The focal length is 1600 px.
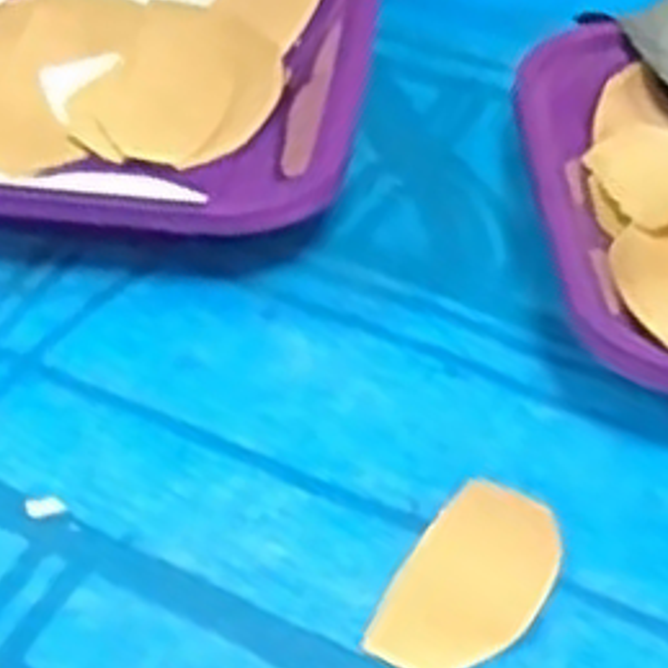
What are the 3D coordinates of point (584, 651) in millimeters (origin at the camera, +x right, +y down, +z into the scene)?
(64, 81, 413)

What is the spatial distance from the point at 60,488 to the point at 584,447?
15.2cm

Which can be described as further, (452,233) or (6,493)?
(452,233)

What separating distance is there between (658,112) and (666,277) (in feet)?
0.272

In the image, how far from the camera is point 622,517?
451mm

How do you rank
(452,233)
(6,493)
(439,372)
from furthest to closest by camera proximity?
(452,233), (439,372), (6,493)

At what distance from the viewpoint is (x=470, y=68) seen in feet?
2.033

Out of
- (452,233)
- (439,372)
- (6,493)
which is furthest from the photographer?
(452,233)

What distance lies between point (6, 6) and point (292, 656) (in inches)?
12.40

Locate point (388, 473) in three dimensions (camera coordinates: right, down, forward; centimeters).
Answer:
(1.5, 4.0, 46.0)

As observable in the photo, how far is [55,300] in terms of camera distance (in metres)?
0.513

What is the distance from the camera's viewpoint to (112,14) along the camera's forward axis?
608mm

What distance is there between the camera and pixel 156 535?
43.9 centimetres

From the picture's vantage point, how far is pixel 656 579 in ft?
1.421

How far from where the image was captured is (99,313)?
508 mm

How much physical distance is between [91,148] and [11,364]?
0.377 ft

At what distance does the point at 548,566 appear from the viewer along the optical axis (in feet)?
1.421

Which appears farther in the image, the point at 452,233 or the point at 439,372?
the point at 452,233

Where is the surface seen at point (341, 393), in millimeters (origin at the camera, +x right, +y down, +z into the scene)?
(2, 18, 484)

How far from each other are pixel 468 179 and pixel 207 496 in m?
0.173

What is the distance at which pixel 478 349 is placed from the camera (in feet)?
1.651

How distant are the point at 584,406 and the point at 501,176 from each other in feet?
0.369
